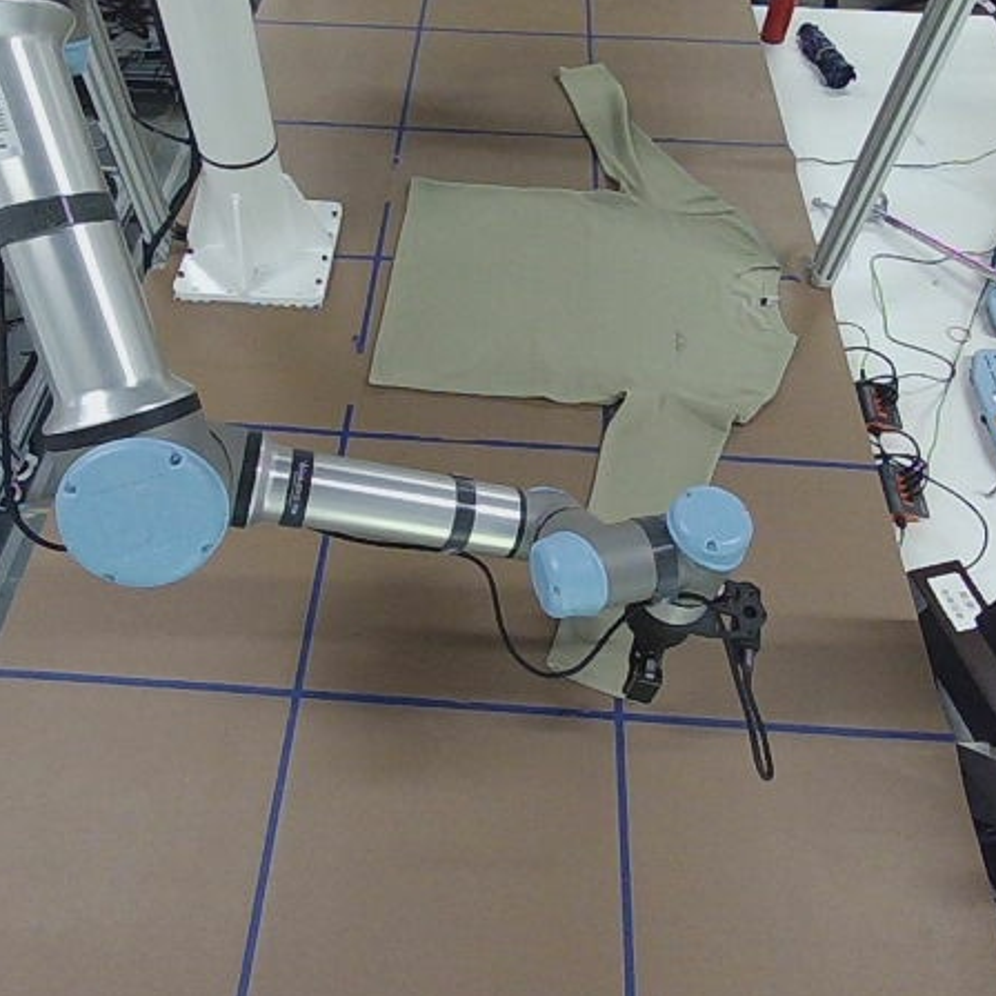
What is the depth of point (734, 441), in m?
1.246
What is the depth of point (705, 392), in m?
1.288
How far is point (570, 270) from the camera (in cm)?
146.0
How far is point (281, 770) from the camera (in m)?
0.969
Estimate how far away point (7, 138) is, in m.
0.546
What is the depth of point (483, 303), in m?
1.416
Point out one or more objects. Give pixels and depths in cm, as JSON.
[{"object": "aluminium frame post", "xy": [823, 259], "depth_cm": 138.4}, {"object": "folded dark blue umbrella", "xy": [834, 67], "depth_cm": 197.1}]
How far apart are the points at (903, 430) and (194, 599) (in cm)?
115.9
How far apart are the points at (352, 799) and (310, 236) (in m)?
0.940
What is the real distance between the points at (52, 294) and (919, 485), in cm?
123.0
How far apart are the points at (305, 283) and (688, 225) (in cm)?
71.1
